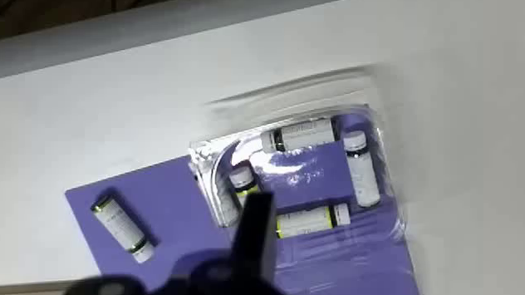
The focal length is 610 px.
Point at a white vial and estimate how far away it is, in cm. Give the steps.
Pixel: (355, 142)
Edges: (352, 131), (370, 206)
Apparent span = √((370 - 352)² + (206 - 131)²) = 77 px
Physical span ≈ 8.3 cm
Distance = focal length × physical span / apparent span = 610 × 8.3 / 77 = 65.8 cm
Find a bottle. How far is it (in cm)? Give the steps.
Pixel: (307, 134)
Edges: (262, 143), (333, 128)
Apparent span = √((333 - 262)² + (143 - 128)²) = 73 px
Physical span ≈ 7.3 cm
Distance = focal length × physical span / apparent span = 610 × 7.3 / 73 = 61.0 cm
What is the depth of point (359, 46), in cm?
60.7
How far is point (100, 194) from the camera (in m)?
0.639
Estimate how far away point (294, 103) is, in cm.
61.9
